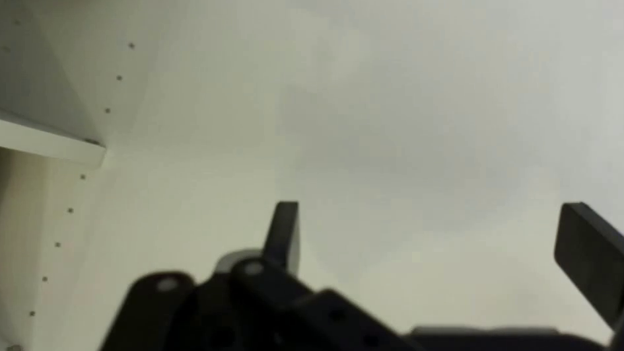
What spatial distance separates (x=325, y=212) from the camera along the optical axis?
1.086ft

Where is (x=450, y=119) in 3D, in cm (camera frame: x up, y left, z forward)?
(3.6, -8.8, 30.3)

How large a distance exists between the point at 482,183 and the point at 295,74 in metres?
0.160

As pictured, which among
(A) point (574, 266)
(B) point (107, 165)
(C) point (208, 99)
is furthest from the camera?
(B) point (107, 165)

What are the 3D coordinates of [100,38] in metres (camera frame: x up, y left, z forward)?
(0.132, 0.203, 0.475)

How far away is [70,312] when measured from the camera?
1.389 feet

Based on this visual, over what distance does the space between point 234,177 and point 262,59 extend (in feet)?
0.312

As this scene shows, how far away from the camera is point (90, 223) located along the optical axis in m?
0.432

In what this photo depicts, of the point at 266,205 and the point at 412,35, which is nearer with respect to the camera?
the point at 412,35

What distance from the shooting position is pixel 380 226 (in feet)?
1.021

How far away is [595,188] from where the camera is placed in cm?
25.8

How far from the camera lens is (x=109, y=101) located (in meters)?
0.451

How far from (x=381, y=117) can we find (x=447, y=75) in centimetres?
5.1

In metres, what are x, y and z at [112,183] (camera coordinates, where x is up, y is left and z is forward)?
(-0.007, 0.171, 0.429)

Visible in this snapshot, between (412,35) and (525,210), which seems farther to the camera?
(412,35)

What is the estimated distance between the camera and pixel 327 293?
0.100 meters

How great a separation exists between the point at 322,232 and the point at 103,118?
9.78 inches

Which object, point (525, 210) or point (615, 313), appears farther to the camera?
point (525, 210)

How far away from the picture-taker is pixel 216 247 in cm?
36.8

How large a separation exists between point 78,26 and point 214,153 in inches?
9.16

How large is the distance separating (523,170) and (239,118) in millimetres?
211

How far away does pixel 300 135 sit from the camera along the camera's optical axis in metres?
0.352

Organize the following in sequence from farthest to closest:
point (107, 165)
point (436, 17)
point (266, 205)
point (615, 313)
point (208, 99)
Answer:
point (107, 165), point (208, 99), point (266, 205), point (436, 17), point (615, 313)
